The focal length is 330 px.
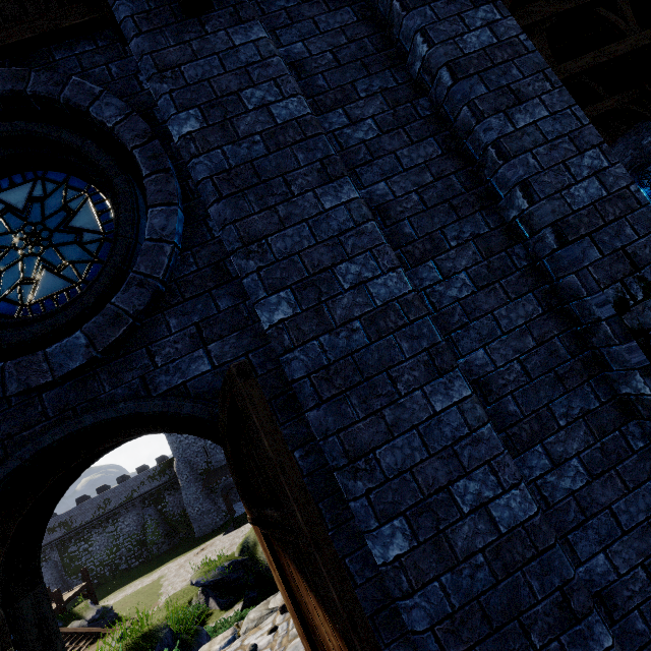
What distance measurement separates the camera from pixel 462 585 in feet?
5.87

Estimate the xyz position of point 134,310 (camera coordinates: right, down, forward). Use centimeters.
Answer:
(-132, -10, 226)

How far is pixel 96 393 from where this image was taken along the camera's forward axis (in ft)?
7.38

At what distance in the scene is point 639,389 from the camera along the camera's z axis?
220 centimetres

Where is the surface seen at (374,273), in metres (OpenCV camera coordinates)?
(0.32, -0.34, 2.13)

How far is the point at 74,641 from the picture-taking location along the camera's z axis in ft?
68.1

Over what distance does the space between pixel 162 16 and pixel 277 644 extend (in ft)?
21.8

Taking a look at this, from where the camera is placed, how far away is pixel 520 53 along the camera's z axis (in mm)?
2580

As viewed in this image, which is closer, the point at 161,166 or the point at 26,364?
the point at 26,364

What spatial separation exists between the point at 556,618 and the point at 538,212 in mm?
2489

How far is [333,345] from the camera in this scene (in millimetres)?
2018

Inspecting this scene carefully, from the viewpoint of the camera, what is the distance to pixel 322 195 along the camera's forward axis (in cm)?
222

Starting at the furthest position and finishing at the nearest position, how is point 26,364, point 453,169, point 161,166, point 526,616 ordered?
1. point 453,169
2. point 161,166
3. point 26,364
4. point 526,616

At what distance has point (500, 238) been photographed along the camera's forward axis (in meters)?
2.56

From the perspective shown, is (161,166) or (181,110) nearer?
(181,110)

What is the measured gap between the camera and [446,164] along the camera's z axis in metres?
2.67

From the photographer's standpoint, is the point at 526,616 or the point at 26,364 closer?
the point at 526,616

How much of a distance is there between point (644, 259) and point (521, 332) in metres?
0.93

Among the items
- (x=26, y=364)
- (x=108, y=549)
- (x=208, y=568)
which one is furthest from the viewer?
(x=108, y=549)

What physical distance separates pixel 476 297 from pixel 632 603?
219 centimetres

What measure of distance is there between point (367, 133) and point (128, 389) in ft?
8.82

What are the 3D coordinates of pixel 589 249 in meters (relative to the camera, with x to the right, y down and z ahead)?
(1.83, -0.53, 2.26)

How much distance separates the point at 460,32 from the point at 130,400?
12.2ft
